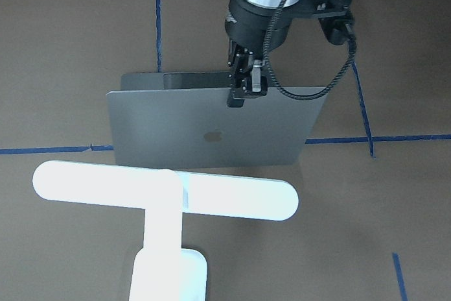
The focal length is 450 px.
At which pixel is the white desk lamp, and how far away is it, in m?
(168, 285), 0.416 m
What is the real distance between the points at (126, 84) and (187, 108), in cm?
28.8
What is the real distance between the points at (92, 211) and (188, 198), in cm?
37.3
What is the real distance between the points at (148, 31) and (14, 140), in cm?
33.7
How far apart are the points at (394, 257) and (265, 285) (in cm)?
22.9
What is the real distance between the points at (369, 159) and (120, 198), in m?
0.56
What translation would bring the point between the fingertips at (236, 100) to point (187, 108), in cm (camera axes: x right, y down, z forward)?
-6.8, 1.1, -0.3
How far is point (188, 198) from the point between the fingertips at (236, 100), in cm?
19.9
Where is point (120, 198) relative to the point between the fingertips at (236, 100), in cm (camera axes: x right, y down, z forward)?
-13.6, 9.8, -16.1
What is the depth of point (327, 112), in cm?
88.0
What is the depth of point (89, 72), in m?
0.89
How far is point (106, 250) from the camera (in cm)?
75.5
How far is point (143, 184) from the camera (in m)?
0.47
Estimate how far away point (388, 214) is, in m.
0.81
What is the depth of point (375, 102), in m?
0.89
